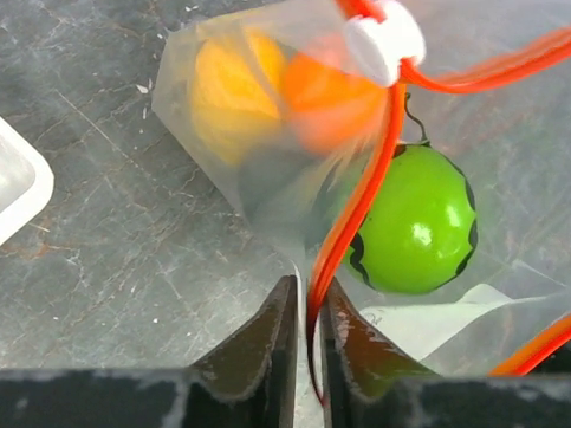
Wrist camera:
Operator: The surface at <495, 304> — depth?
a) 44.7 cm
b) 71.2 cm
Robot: a
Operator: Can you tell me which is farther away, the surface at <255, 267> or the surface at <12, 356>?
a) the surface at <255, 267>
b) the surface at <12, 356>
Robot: a
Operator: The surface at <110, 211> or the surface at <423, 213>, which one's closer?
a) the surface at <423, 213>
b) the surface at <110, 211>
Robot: a
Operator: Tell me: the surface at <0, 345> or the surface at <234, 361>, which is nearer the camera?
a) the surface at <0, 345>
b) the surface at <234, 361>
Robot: b
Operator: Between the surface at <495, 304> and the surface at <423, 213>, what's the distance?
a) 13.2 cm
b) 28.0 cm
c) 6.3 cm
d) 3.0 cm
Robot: b
